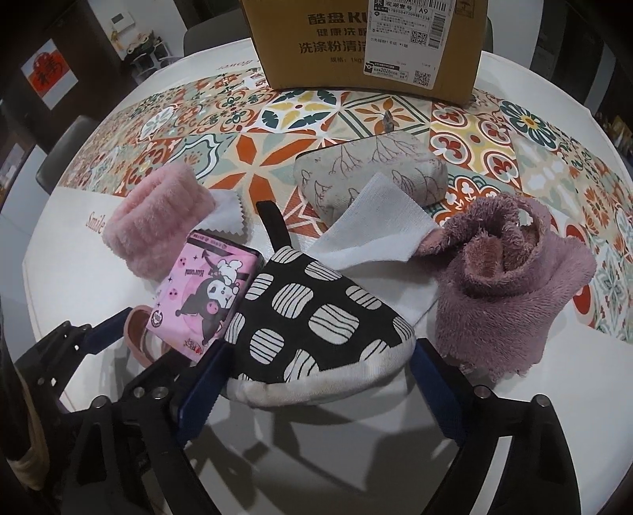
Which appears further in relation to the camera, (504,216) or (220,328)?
(220,328)

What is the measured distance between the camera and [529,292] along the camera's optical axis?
0.074 m

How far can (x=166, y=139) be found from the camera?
24.4 cm

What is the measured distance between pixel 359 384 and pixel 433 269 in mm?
81

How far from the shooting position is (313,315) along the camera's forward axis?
0.331 feet

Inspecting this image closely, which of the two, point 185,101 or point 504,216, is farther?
point 185,101

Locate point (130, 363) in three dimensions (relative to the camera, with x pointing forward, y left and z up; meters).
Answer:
(0.142, 0.152, -0.073)

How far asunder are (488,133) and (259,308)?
255 mm

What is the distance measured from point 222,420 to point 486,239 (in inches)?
6.90

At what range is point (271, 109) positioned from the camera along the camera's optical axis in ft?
0.715

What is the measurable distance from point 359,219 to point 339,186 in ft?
0.078

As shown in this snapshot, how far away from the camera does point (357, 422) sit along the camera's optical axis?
0.112 metres

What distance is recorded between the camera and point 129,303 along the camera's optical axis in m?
0.162

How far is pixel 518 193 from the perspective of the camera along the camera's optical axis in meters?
0.142

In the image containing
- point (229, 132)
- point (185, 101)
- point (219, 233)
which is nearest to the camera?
point (219, 233)

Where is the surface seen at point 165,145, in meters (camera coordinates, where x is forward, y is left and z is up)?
(0.238, 0.199, 0.165)

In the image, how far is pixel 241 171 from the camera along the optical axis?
187 millimetres

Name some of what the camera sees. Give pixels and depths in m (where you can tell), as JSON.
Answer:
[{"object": "white cloth", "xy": [376, 222], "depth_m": 0.127}, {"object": "mauve fleece cloth", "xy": [510, 285], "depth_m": 0.074}, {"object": "black-and-white patterned oven mitt", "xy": [317, 317], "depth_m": 0.100}, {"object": "grey printed pouch", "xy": [370, 171]}]
